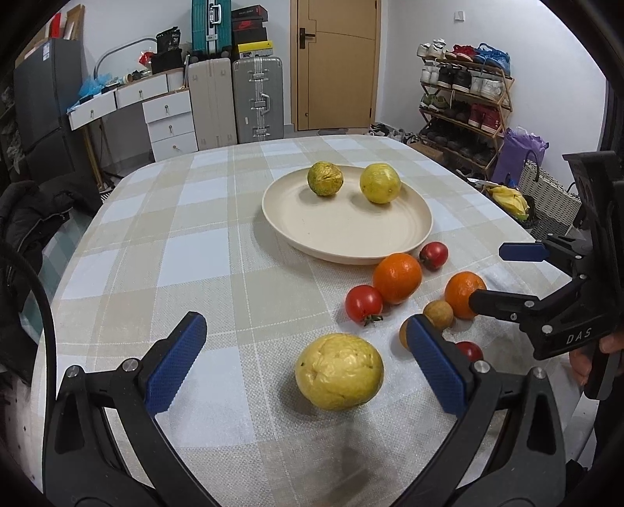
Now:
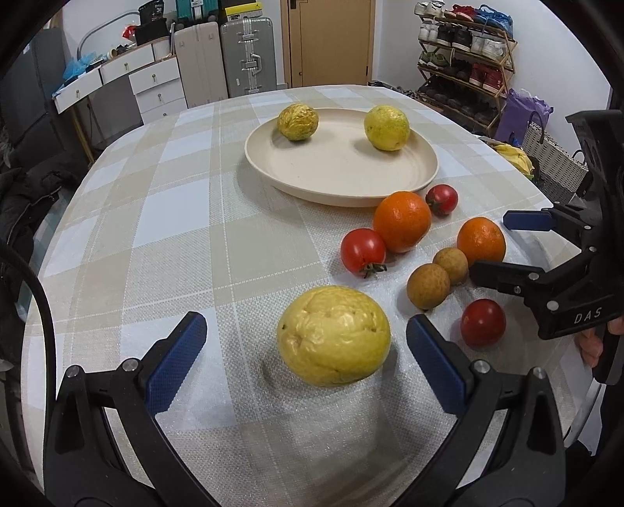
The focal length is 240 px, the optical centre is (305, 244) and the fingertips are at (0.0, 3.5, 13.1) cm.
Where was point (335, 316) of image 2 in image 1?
[342, 357]
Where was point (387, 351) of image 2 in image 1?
[381, 383]
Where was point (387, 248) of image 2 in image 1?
[383, 301]
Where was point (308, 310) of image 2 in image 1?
[322, 352]
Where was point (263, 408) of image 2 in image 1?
[279, 429]
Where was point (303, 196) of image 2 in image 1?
[313, 254]
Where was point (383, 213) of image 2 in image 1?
[381, 273]
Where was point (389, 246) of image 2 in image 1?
[385, 299]
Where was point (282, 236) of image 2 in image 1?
[295, 288]
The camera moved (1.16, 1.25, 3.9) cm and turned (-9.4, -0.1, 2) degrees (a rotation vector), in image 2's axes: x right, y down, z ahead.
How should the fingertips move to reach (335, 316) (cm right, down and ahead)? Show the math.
Match in image 1: (342, 357)
Lens distortion: small
Corrected for the turn = (342, 357) rotated by (9.4, 0.1, -2) degrees = (343, 311)
Shift in x = 343 − 335 = 8 px, too small to triangulate
Depth ≈ 10.9 cm
Right of the camera = (x − centre x) × depth / focal length = (335 − 305) × 10.9 / 240 = 1.4 cm
Down from the camera = (y − centre y) × depth / focal length = (316 − 244) × 10.9 / 240 = 3.3 cm
Offset = (right, down, depth) − fingertips = (1.4, 3.3, 10.9) − (0.0, 3.5, 13.1) = (1.4, -0.2, -2.2) cm
Is that point where the fingertips would close? yes
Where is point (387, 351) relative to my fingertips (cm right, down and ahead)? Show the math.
Match in image 1: (381, 383)
Lens distortion: too large to triangulate
Depth ≈ 11.3 cm
Right of the camera ≈ 4.3 cm
Down from the camera ≈ 5.7 cm
Offset = (right, down, depth) − fingertips = (4.3, 5.7, 11.3) − (0.0, 3.5, 13.1) = (4.3, 2.2, -1.8) cm
Is that point where the fingertips would close? maybe
